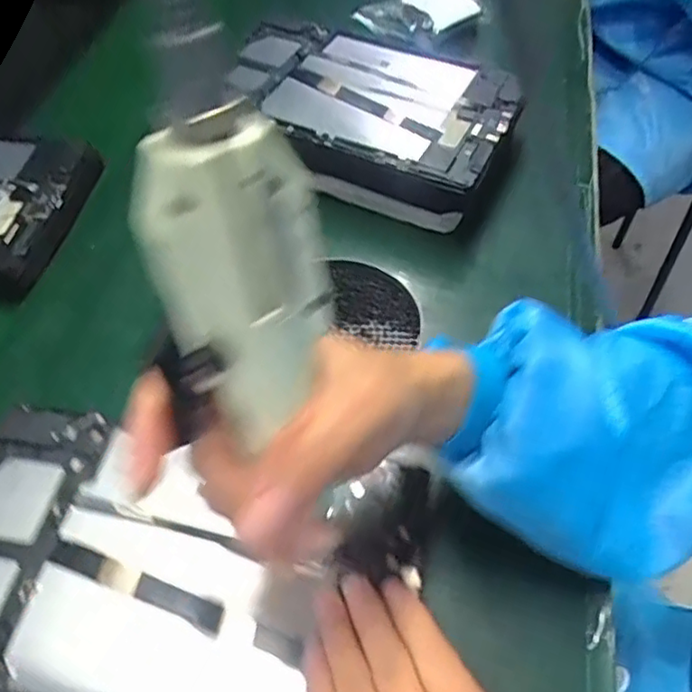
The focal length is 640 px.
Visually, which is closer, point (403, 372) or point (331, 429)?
point (331, 429)

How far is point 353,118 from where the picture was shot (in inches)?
19.60

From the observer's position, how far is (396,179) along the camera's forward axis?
44.6 centimetres

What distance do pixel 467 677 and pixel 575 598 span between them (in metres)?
0.101

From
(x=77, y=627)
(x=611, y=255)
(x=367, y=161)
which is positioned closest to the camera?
(x=77, y=627)

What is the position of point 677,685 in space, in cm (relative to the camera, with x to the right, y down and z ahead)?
(20.2, 20.6, 38.6)

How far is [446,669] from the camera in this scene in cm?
25.9

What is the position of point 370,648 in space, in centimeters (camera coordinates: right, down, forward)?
(1.1, 13.0, 27.4)

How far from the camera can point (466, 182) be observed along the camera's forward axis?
422 mm

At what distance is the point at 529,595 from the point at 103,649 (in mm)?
212

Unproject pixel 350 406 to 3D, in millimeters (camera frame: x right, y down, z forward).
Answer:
(2, 19, 200)

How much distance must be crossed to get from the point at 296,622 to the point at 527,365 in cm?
16.0

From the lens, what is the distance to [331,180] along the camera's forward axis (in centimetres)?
48.0

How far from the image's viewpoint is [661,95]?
67.2 cm

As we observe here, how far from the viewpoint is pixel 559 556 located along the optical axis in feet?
0.989

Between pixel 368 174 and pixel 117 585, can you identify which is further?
pixel 368 174

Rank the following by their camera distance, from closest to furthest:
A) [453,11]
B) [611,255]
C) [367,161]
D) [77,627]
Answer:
[77,627] < [367,161] < [453,11] < [611,255]

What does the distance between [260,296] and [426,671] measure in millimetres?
178

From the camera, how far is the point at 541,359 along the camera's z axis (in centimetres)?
25.8

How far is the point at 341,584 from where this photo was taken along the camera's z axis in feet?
0.980

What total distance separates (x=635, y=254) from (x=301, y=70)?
0.881m

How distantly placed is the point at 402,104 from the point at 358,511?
330 mm

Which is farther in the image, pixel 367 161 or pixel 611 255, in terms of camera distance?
pixel 611 255
